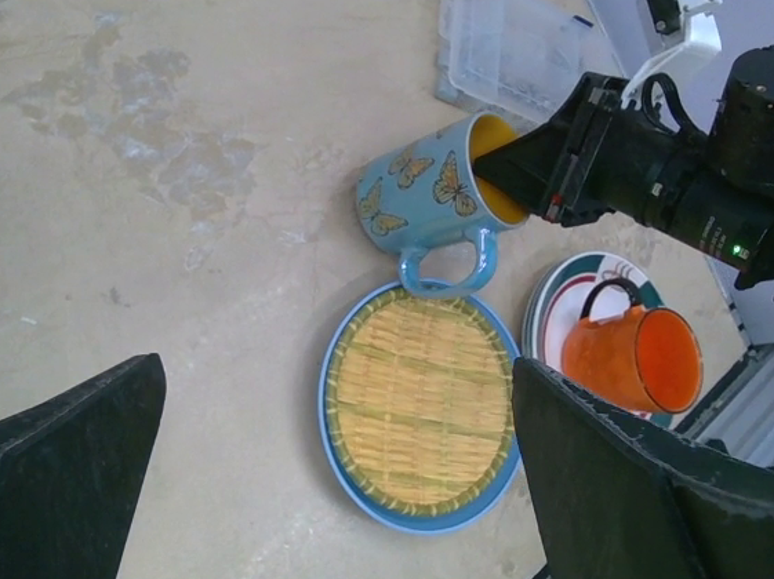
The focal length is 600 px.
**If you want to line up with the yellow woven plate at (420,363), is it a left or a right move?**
Right

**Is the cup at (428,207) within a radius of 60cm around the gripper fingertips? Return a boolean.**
True

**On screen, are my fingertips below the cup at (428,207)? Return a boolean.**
True

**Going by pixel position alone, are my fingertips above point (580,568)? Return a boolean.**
True

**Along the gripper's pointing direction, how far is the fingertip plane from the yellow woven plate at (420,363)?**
0.188m

